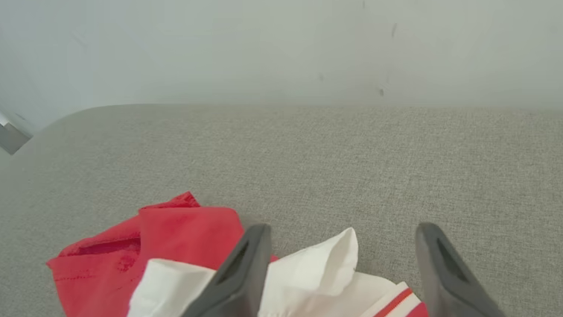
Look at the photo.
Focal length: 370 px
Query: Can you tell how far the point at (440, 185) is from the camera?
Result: Around 246 millimetres
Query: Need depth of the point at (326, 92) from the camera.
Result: Around 558 millimetres
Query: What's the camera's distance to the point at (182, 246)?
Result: Around 223 millimetres
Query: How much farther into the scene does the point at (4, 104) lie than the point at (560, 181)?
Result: Around 811 millimetres
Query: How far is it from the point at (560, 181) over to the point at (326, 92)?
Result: Around 380 millimetres
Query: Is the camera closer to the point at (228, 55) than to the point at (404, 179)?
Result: No
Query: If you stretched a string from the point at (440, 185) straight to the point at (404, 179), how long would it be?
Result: Around 27 millimetres
